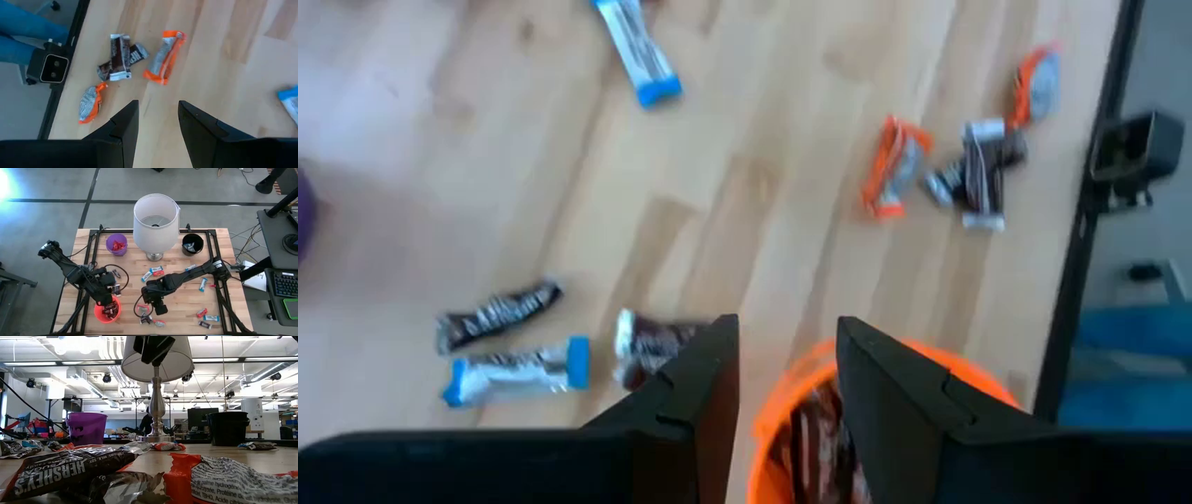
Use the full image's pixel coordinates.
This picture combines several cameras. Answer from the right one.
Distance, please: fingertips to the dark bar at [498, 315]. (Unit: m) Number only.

0.248

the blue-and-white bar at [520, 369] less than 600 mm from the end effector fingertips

Yes

